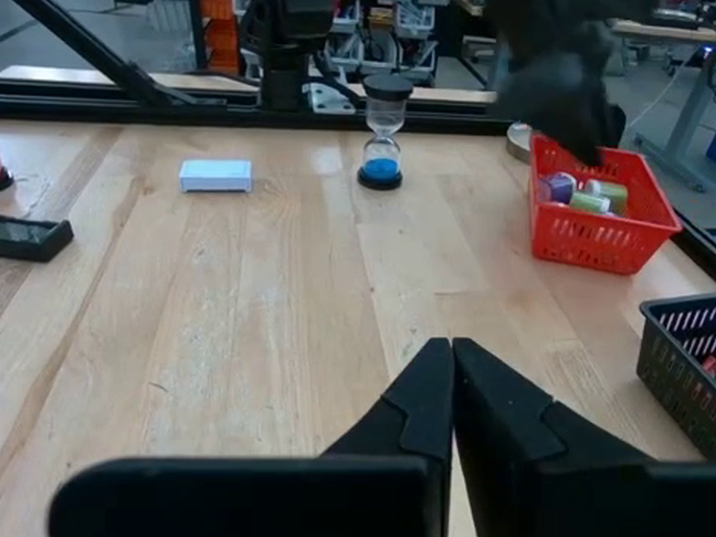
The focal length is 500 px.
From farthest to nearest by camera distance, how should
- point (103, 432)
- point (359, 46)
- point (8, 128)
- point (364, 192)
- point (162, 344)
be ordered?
1. point (359, 46)
2. point (8, 128)
3. point (364, 192)
4. point (162, 344)
5. point (103, 432)

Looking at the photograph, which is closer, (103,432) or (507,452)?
(507,452)

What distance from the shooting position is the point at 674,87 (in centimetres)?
358.3

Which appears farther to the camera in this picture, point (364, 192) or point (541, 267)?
point (364, 192)

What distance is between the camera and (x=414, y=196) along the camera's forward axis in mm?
486

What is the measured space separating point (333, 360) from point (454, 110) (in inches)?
17.72

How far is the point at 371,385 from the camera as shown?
29.5 cm

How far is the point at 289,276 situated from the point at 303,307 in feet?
0.12

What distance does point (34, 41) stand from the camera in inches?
130.56

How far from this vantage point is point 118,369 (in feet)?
0.97

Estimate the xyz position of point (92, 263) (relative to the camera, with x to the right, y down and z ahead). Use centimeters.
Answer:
(-19.0, -0.4, 37.2)

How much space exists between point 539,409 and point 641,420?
0.27 metres

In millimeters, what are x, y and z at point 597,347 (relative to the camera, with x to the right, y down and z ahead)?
(167, 55, 330)

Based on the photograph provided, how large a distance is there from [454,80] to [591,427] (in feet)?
11.82

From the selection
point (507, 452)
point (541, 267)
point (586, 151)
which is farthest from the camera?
point (541, 267)

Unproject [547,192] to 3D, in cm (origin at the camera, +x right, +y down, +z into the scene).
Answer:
(17.2, -6.8, 43.5)

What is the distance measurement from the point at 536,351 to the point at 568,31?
22.2 centimetres

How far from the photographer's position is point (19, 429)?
10.31 inches

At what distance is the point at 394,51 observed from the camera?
2.07 meters

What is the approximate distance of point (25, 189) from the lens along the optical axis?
0.45 meters

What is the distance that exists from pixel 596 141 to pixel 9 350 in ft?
1.36

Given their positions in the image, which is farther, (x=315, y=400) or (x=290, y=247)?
(x=290, y=247)

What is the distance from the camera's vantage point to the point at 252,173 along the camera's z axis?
500mm
